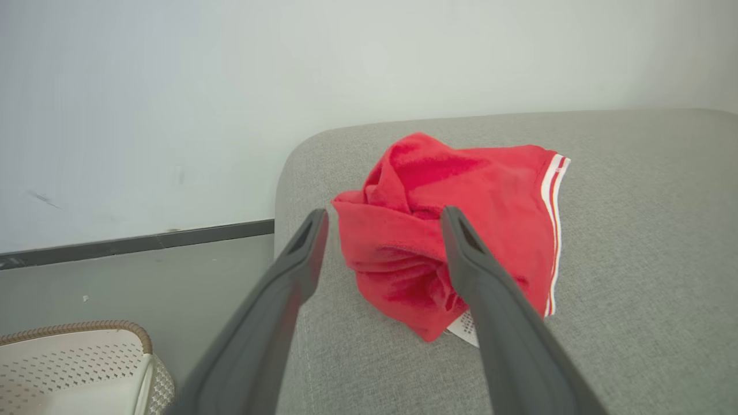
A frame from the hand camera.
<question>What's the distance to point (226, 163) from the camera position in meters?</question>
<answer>Roughly 0.565 m</answer>
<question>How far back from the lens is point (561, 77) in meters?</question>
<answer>Roughly 0.569 m</answer>
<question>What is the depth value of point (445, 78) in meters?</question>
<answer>Roughly 0.525 m</answer>
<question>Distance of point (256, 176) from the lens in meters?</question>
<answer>Roughly 0.601 m</answer>
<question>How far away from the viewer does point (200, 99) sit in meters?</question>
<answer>Roughly 0.468 m</answer>
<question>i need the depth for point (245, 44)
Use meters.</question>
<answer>Roughly 0.425 m</answer>
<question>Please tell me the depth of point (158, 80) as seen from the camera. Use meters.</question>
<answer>Roughly 0.435 m</answer>
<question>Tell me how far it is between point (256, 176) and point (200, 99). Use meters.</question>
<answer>Roughly 0.180 m</answer>
